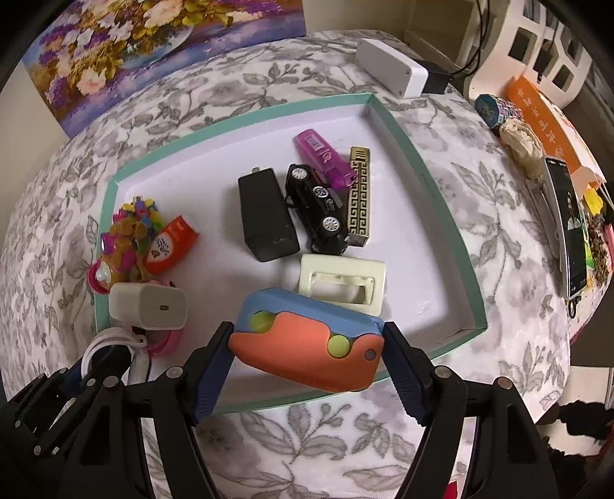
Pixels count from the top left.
- is the black adapter @ x=266, y=214 closer than 30 cm to the camera
= Yep.
- Tell me the distance between the camera and the white charger @ x=147, y=304. Use centimeters. Number only.
= 11.1
- Between the white box @ x=391, y=71 and the purple lighter @ x=322, y=157, which is nearer the lens?
= purple lighter
- What is the distance between the camera and the gold patterned lighter @ x=358, y=195 (centimeters)? Number only.
= 15.6
- Say the depth of the orange tube @ x=170, y=245. Use centimeters. Number only.
= 15.6
- Is the black toy car @ x=316, y=207 in front of the teal-rimmed white tray @ x=409, y=211, as seen from the camera?
= Yep.
- What's the z-distance of the surface at x=236, y=326 from the camera (centimeters)? Number only.
= 10.5
- Depth reading at the surface at x=464, y=327 (centimeters)? Number only.
= 14.3
